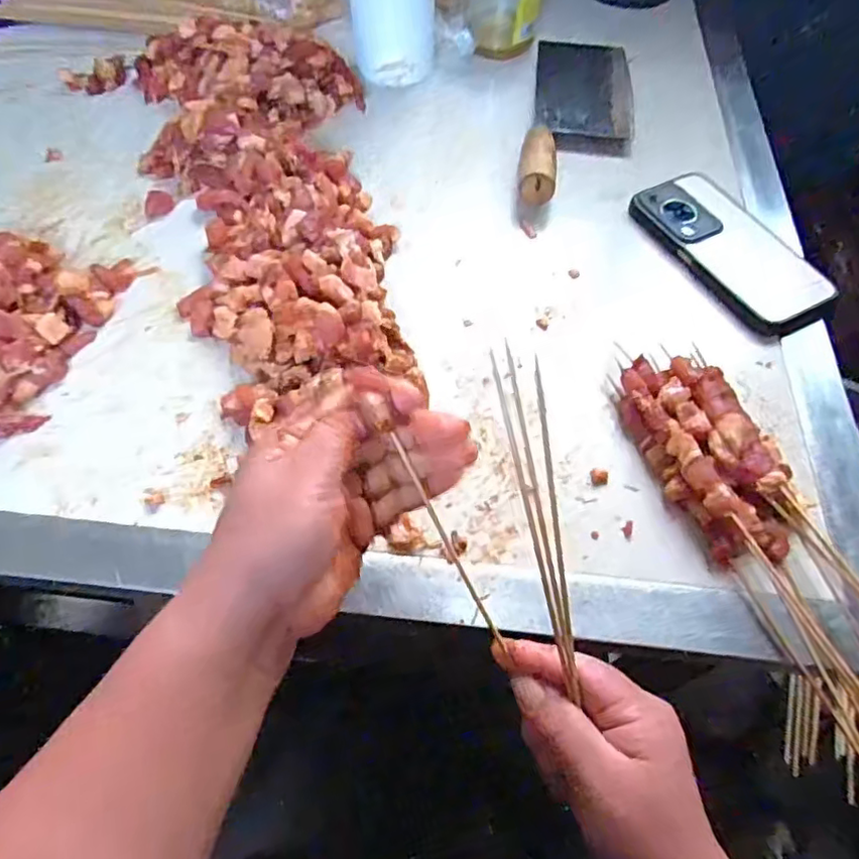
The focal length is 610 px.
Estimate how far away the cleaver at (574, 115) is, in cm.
58.4
